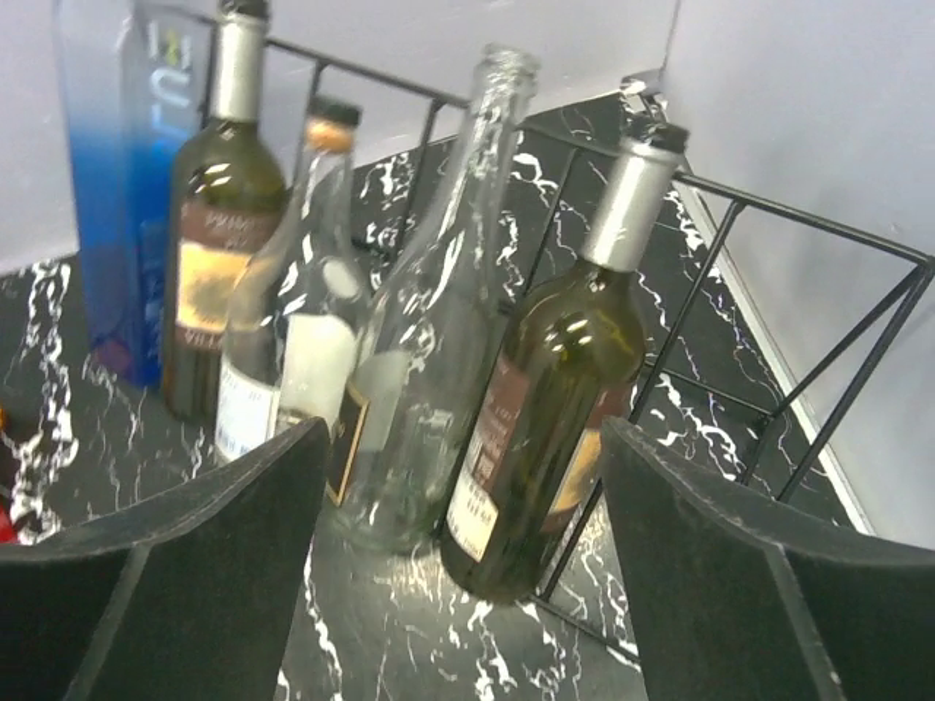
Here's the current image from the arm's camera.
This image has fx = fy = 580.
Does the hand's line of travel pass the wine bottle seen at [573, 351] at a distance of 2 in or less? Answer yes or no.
no
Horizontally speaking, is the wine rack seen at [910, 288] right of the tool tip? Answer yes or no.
yes
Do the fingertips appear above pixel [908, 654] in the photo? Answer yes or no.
Yes.
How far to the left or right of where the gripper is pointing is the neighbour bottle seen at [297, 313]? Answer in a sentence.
The left/right gap between the gripper fingers and the neighbour bottle seen at [297, 313] measures 4.0 in left.
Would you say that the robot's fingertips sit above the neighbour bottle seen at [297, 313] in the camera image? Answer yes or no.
No.
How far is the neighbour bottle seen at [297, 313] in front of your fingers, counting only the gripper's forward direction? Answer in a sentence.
Projected onto the approach axis, the distance from the fingertips to the neighbour bottle seen at [297, 313] comes to 6.3 in.
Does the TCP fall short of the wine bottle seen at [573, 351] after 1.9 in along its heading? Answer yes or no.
yes
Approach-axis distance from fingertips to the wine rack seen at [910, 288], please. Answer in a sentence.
The wine rack seen at [910, 288] lies ahead of the gripper tips, along the gripper axis, by 4.1 in.
